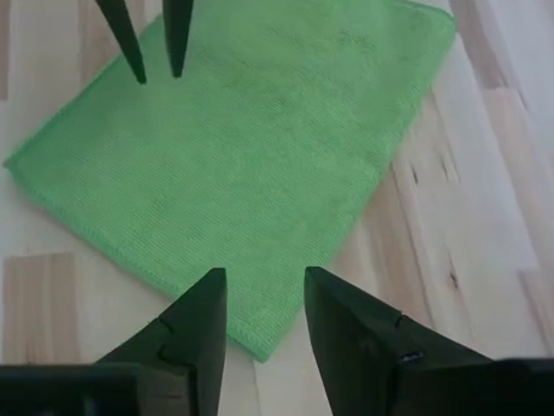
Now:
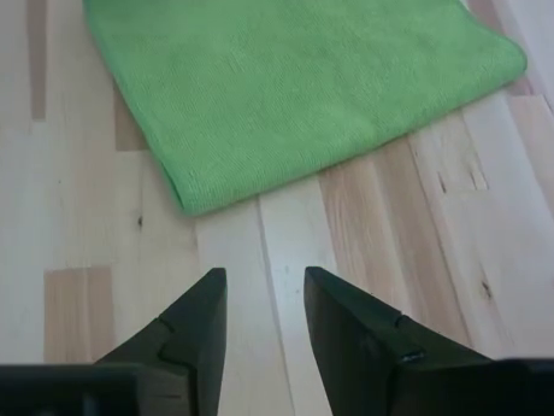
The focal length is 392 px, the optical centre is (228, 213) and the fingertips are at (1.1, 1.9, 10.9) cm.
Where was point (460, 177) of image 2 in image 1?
[432, 168]
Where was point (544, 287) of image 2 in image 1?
[509, 278]
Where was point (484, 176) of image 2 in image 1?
[456, 168]
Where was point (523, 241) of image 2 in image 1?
[490, 233]
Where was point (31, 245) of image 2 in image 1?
out of view
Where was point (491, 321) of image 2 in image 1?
[457, 310]
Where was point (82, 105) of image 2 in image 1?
[46, 85]
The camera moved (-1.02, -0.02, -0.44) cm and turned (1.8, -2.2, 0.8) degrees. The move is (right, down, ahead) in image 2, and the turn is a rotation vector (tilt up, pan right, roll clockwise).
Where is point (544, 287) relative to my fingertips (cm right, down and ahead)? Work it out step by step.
Match in image 1: (509, 278)
Lens distortion: small
Corrected for the turn = (509, 278) rotated by (-1.8, 2.2, -0.8) degrees = (535, 289)
Disparity in x = 535 − 544 = -9 px, too small to triangulate
Depth by eye ≈ 26.3 cm
Right of the camera ≈ 21.6 cm
Down from the camera ≈ 5.0 cm
From the fingertips = (right, down, depth) − fingertips = (21.6, 5.0, 26.3) − (1.1, 1.9, 10.9) = (20.5, 3.1, 15.4) cm
Is that point where the fingertips would close? no
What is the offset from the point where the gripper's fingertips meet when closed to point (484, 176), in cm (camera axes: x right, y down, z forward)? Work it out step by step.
Match in image 1: (456, 168)
Lens distortion: small
Corrected for the turn = (456, 168) rotated by (-1.8, 2.2, -0.8) degrees = (475, 176)
Disparity in x = 475 − 484 = -9 px, too small to triangulate
Depth by eye ≈ 28.6 cm
Right of the camera ≈ 18.9 cm
Down from the camera ≈ -2.7 cm
From the fingertips = (right, down, depth) − fingertips = (18.9, -2.7, 28.6) − (1.1, 1.9, 10.9) = (17.8, -4.6, 17.7) cm
Is that point where the fingertips would close? no
